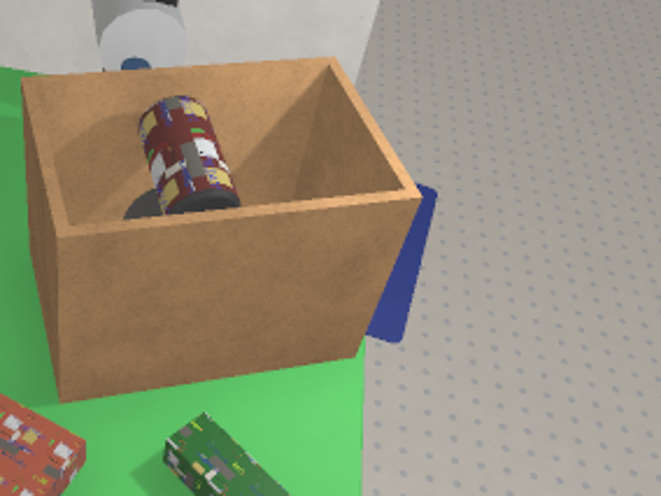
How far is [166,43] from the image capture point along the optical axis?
0.92 metres

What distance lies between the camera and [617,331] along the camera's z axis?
2338mm

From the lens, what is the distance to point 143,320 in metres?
0.71

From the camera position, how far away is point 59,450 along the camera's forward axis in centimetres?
68.1

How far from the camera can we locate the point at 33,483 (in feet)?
2.15

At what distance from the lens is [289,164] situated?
914mm

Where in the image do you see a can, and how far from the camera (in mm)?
(185,157), 716 mm

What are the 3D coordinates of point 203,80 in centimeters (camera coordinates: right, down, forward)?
(-11.8, -15.5, 79.2)

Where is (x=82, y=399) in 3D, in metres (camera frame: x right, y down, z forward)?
(-0.229, 0.140, 0.762)

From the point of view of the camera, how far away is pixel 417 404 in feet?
6.64

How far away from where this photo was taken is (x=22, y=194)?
36.65 inches
